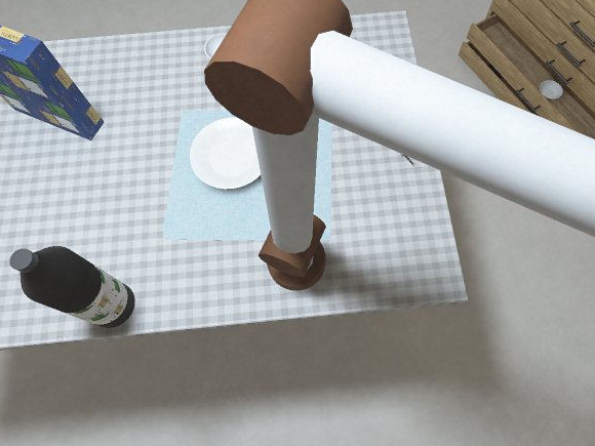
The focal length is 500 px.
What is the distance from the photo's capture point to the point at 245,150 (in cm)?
108.8

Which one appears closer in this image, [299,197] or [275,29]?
[275,29]

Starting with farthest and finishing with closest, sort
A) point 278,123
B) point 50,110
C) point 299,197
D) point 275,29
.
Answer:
point 50,110
point 299,197
point 278,123
point 275,29

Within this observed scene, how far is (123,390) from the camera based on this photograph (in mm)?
1767

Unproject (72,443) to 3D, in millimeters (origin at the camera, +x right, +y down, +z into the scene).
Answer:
(-739, 724, 1719)

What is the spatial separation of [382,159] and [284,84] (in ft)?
2.45

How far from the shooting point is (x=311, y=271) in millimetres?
953

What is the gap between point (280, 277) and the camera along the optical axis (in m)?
0.95

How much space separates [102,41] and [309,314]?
836mm

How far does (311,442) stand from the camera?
1.67 metres

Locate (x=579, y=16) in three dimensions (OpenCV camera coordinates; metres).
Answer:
(0.961, -0.703, 1.626)

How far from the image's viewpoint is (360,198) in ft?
3.40

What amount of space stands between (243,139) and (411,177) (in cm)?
37.5

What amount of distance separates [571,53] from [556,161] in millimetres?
1713

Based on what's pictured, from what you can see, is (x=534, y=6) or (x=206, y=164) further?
(x=534, y=6)

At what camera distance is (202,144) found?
3.571ft

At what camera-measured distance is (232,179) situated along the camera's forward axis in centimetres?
105.9
